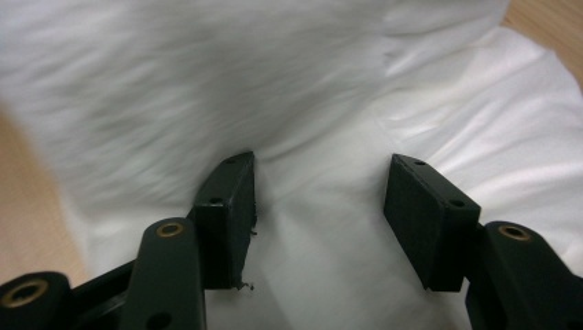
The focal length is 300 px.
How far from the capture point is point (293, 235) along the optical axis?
0.380 feet

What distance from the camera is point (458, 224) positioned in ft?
0.239

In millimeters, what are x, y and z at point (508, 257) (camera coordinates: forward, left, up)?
(61, -45, -19)

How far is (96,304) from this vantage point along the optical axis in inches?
2.44

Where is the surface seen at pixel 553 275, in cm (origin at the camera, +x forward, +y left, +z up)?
(5.6, -5.0, -2.1)

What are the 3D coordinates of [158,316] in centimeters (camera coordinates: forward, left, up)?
(4.8, 2.2, -2.5)

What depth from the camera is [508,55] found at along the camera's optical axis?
0.556 feet

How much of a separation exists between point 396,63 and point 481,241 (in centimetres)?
11.2

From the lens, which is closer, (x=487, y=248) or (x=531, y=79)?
(x=487, y=248)

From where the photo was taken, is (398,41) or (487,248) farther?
(398,41)

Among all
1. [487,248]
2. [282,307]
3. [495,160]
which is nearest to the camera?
[487,248]

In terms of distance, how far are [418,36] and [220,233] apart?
14.6 centimetres

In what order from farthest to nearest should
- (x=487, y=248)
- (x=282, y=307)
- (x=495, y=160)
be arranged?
(x=495, y=160) > (x=282, y=307) > (x=487, y=248)

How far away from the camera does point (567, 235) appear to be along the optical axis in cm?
12.1

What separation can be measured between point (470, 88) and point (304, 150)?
3.97 inches

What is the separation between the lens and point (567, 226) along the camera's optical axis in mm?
123

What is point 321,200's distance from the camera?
0.407ft

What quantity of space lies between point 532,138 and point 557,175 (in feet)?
0.075

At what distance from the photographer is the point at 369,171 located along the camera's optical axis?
129 millimetres

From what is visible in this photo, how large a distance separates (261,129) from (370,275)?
73mm

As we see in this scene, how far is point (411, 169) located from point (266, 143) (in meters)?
0.065

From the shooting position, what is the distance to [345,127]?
147 millimetres
